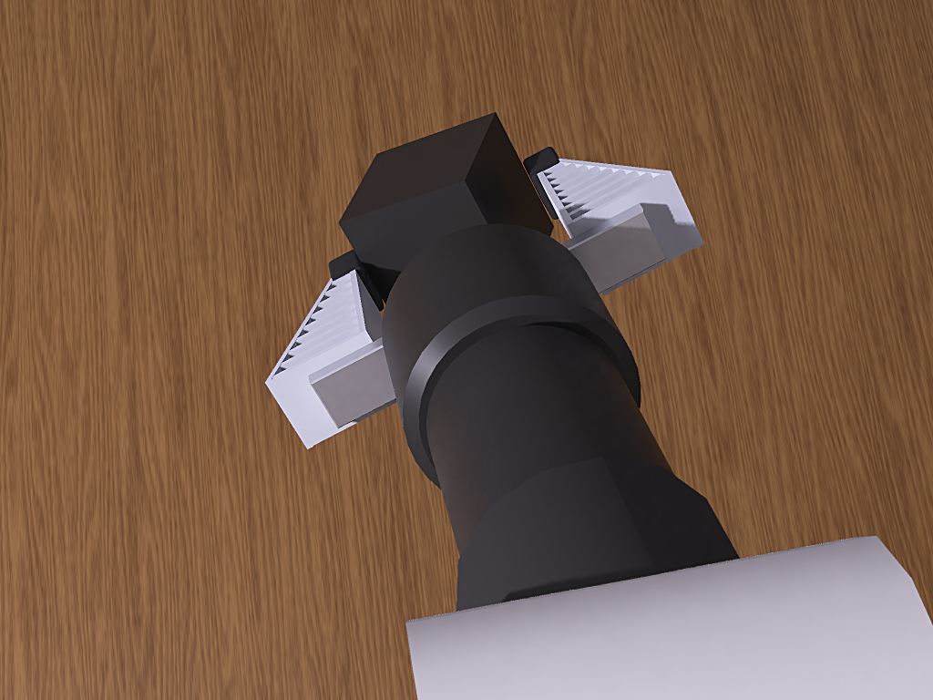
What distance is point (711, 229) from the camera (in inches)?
65.64

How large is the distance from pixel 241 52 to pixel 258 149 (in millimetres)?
115

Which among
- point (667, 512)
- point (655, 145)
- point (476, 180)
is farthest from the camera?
point (655, 145)

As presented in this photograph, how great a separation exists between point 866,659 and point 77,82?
1.574 m

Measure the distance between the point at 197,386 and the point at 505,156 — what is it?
1.103 m

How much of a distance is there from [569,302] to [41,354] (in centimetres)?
128.3

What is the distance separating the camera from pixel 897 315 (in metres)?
1.632

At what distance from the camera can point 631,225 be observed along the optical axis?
0.478 m

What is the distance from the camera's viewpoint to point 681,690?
268 millimetres

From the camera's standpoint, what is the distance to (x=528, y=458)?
0.361 m

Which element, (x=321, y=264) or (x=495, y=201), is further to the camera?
(x=321, y=264)

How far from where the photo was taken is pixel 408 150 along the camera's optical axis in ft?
1.842

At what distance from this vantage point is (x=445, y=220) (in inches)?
20.75

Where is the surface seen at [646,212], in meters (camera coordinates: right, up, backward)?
(0.052, 0.040, -0.484)

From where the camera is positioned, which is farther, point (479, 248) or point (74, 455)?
point (74, 455)

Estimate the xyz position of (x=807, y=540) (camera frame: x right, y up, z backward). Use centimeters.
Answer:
(31.7, -17.7, -155.3)

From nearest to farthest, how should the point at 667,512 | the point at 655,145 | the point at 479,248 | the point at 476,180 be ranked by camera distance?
the point at 667,512 < the point at 479,248 < the point at 476,180 < the point at 655,145

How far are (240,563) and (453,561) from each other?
19.7 cm

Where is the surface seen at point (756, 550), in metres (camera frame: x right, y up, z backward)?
(0.269, -0.186, -1.551)

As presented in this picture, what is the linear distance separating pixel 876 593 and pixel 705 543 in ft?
0.169

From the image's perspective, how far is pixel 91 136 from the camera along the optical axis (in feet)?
5.623

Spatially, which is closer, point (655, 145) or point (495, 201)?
point (495, 201)

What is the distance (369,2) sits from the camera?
1.766 metres
